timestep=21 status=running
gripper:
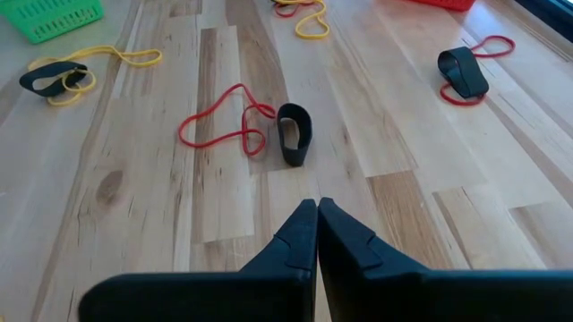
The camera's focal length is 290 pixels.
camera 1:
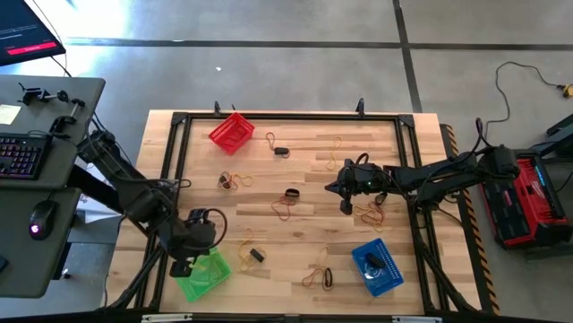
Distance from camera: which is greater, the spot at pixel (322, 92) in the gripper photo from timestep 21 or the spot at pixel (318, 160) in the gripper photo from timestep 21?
spot at pixel (322, 92) in the gripper photo from timestep 21
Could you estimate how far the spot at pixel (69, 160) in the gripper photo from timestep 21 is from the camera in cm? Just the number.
24.2
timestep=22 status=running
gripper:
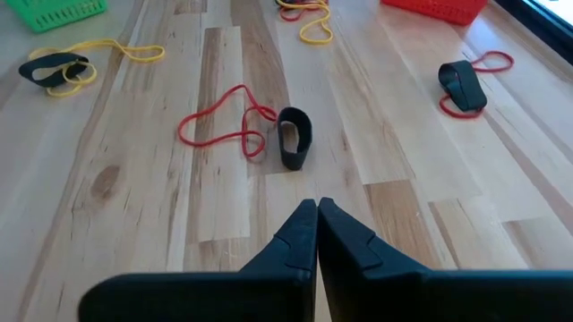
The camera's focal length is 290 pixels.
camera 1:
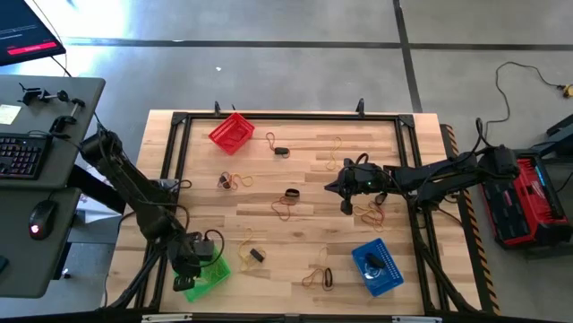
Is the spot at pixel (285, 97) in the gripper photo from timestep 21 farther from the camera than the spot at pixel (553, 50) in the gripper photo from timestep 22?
no
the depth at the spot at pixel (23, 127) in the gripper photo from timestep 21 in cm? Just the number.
26.6
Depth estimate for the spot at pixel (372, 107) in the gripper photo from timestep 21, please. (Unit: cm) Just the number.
26.7
